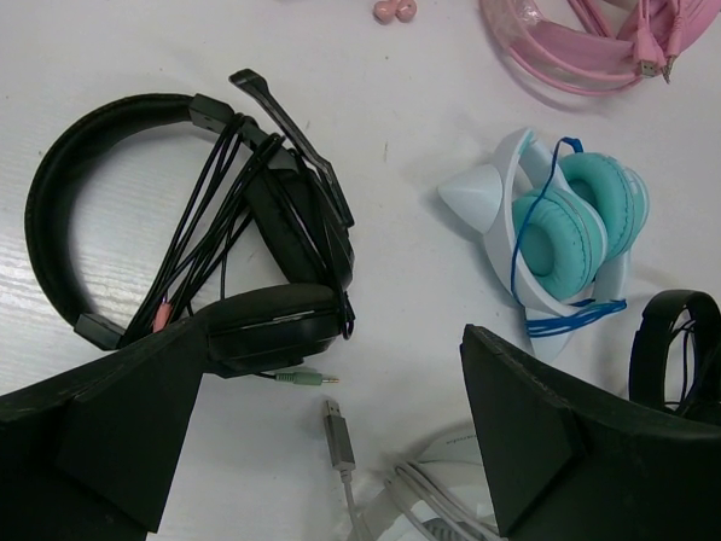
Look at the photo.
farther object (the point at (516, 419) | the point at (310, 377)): The point at (310, 377).
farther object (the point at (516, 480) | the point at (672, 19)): The point at (672, 19).
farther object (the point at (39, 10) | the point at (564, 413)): The point at (39, 10).
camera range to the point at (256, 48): 34.3 centimeters.
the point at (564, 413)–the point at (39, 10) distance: 36.8 centimeters.
